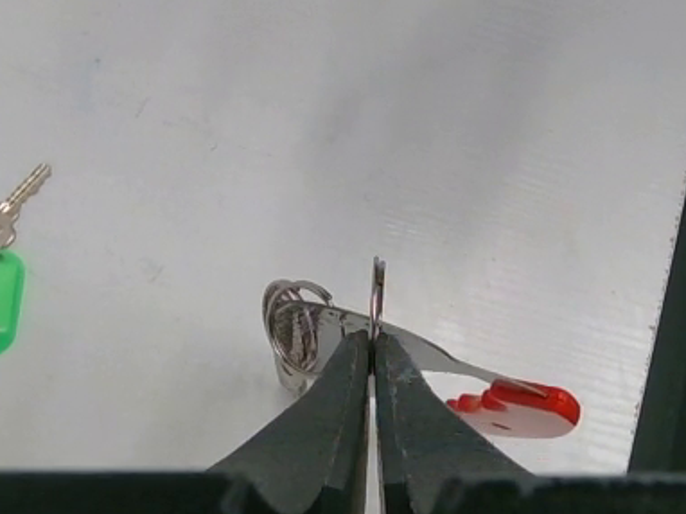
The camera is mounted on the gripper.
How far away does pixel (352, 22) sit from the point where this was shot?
36.4 centimetres
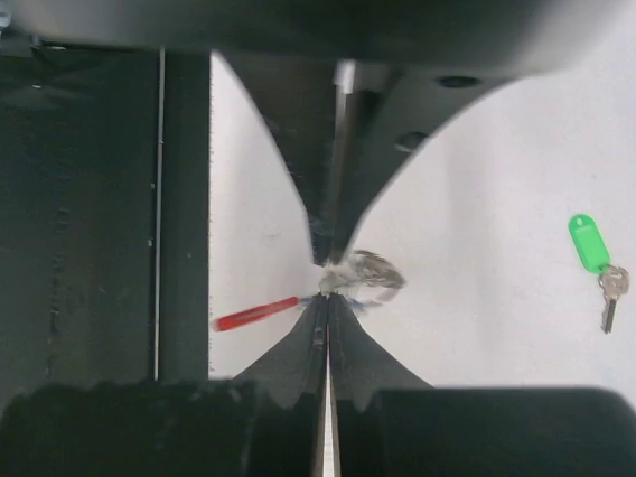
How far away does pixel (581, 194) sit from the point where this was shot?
34.4 centimetres
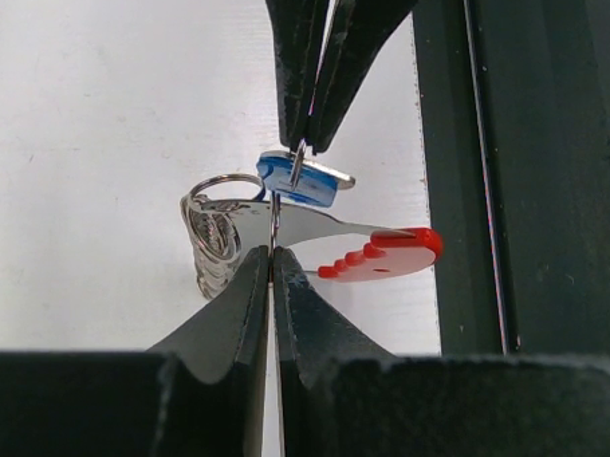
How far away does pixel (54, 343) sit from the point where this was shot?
27.7 centimetres
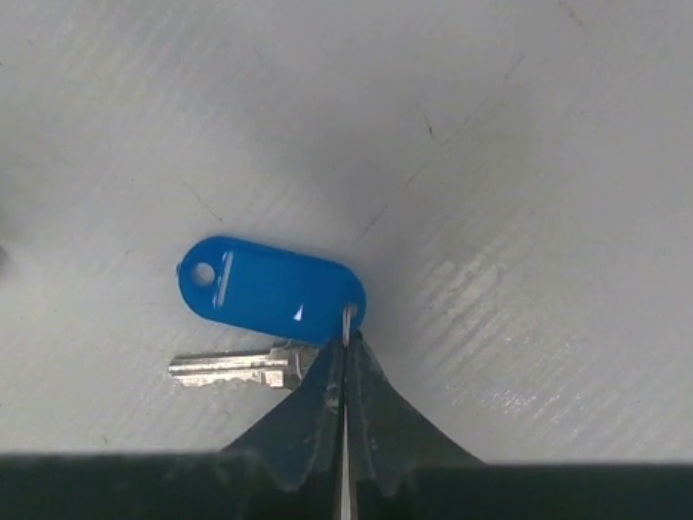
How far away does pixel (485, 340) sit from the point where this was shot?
15.3 centimetres
